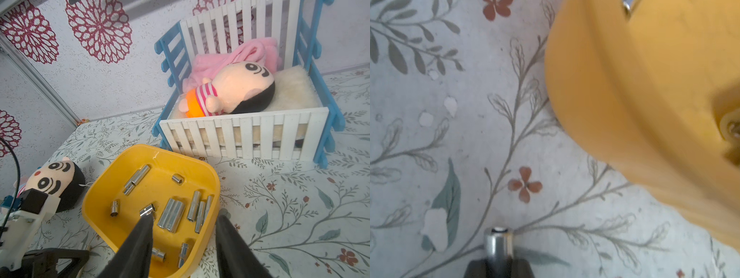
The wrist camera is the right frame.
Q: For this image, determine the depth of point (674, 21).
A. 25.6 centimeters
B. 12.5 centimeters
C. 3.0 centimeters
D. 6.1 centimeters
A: B.
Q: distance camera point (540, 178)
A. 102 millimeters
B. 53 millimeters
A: A.
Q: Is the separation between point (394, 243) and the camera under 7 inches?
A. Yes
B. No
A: A.
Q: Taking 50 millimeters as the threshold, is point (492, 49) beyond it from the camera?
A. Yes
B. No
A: A.
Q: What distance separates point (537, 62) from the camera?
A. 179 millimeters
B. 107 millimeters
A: B.
